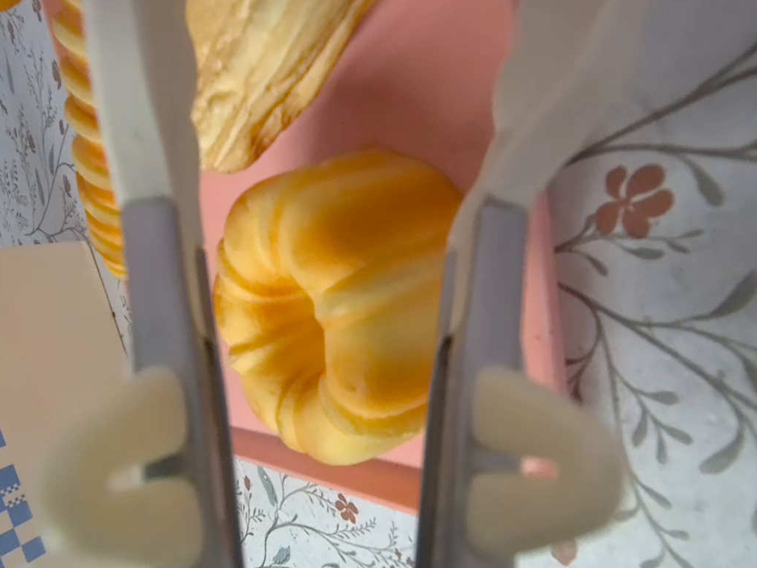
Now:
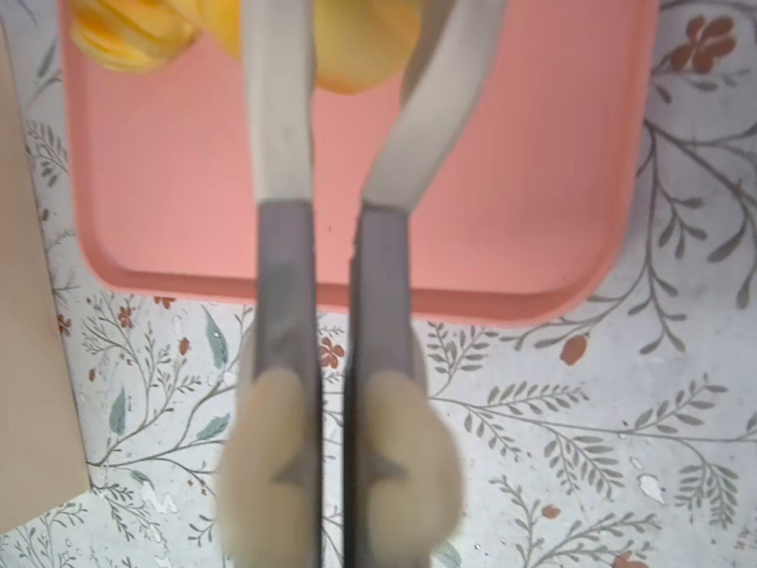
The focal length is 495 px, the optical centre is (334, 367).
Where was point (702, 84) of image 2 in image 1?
[640, 251]
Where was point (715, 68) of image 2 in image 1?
[653, 230]
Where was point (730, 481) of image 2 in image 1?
out of view
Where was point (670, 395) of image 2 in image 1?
out of view
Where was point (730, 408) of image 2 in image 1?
out of view
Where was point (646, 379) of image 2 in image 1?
out of view
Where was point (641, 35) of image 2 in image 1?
[531, 222]
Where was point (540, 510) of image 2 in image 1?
out of view
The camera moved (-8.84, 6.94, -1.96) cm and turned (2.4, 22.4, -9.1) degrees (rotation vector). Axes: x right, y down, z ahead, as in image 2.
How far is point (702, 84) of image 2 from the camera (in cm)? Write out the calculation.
Match in image 1: (640, 251)
Lens distortion: small, but non-square pixels can throw off triangulation
Estimated depth ≈ 15.1 cm
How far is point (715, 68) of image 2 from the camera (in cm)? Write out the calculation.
Match in image 1: (653, 230)
Lens distortion: small, but non-square pixels can throw off triangulation
Estimated depth ≈ 14.9 cm
